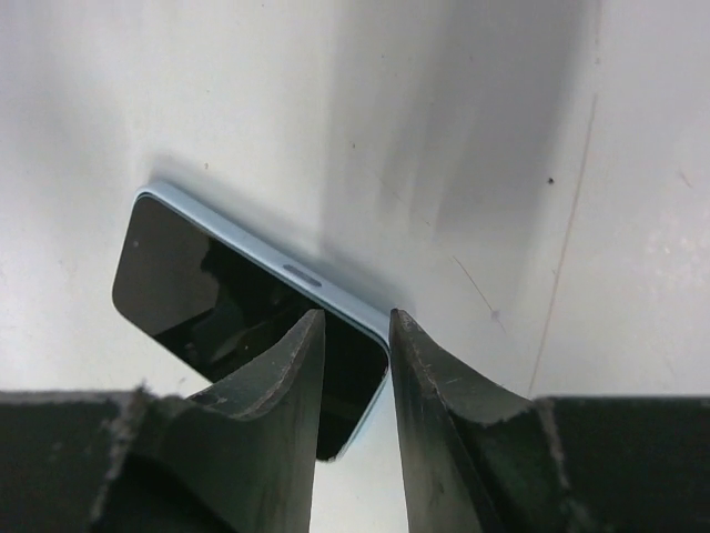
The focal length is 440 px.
| the phone located at column 205, row 288 lateral side relative to the gripper | Left |
| remaining stroke from the fingertips to the phone located at column 205, row 288 | 1.6 inches |
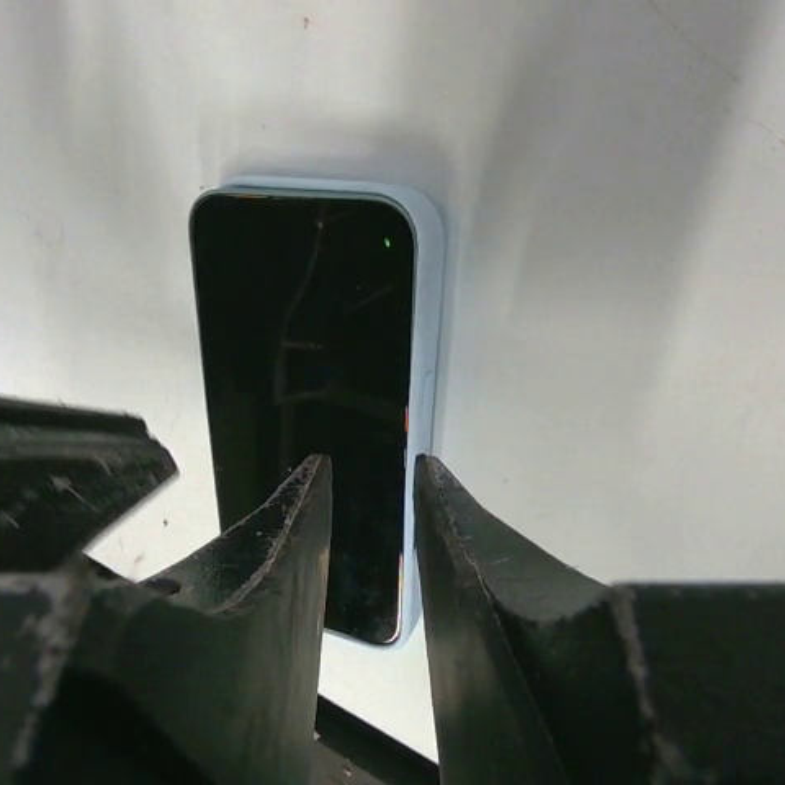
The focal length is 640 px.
| the phone located at column 316, row 270 lateral side relative to the gripper | Left |
| remaining stroke from the fingertips to the phone located at column 316, row 270 | 2.3 inches |
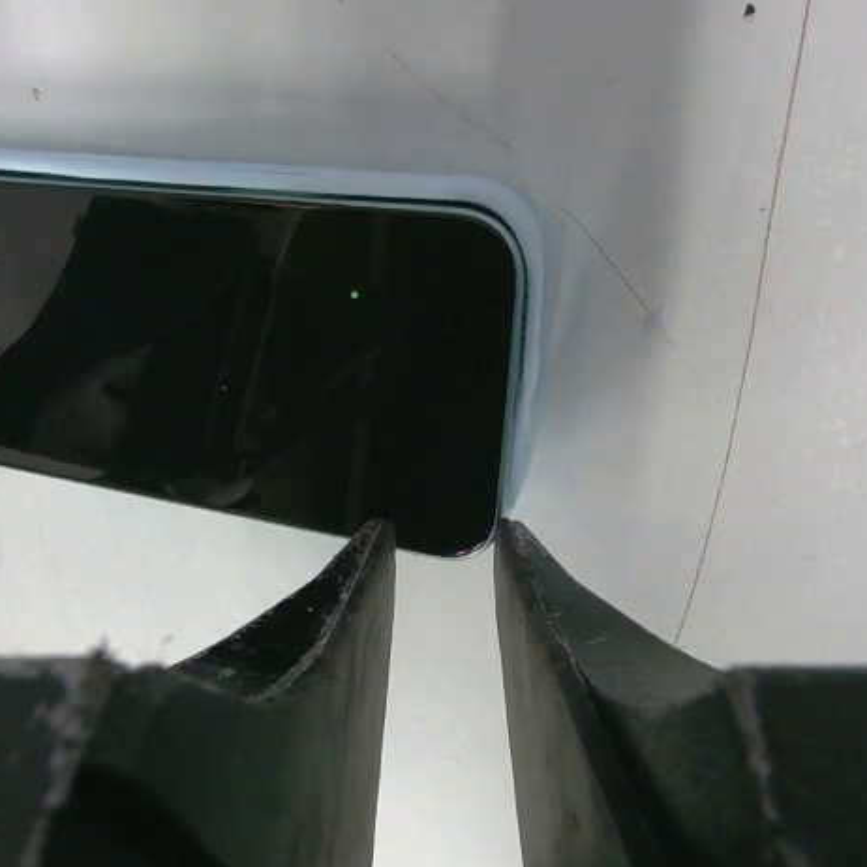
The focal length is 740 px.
| the phone located at column 276, row 344 lateral side relative to the gripper | Left |
| remaining stroke from the fingertips to the phone located at column 276, row 344 | 1.4 inches |
